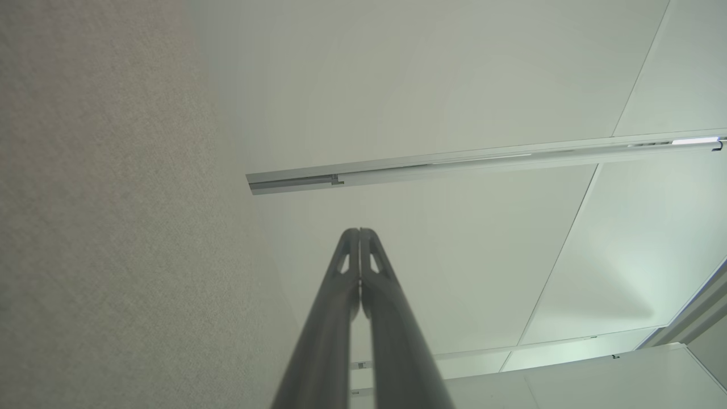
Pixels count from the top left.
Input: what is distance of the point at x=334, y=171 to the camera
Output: Roughly 70.8 centimeters.
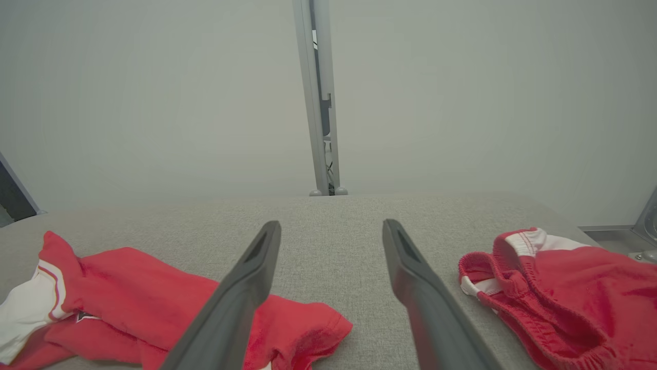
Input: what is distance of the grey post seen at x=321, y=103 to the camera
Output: Roughly 64.9 centimeters.
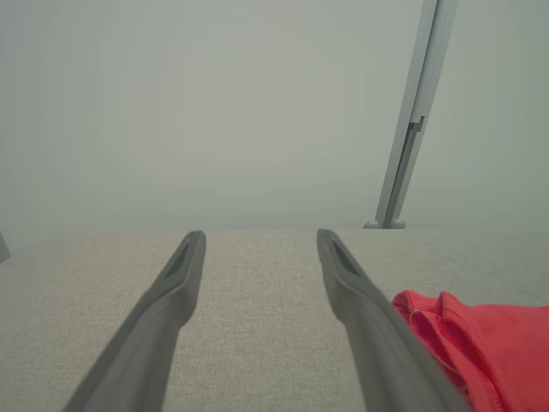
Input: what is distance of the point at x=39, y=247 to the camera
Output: Roughly 36.3 centimeters.
